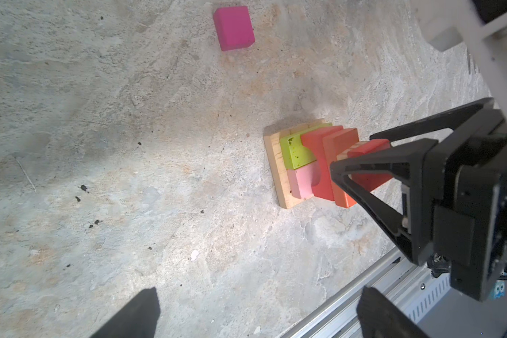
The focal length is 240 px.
- lateral and vertical fingertip move to the loose magenta cube: Left 2 centimetres and up 9 centimetres.
- forward gap from the fingertips along the gripper's axis to the loose magenta cube: 18 centimetres.
